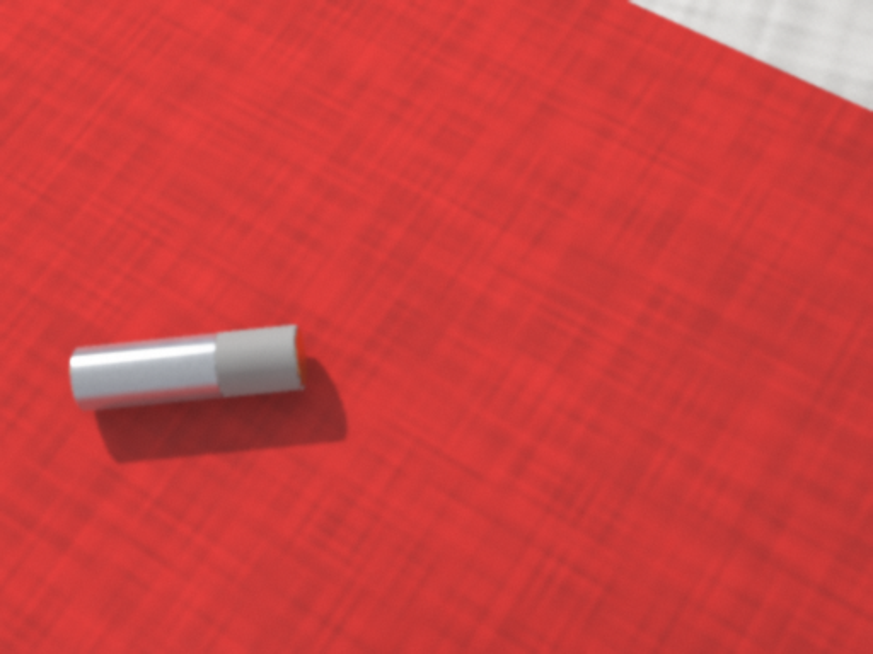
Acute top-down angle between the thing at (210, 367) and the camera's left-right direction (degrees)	4
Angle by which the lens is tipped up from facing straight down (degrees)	24
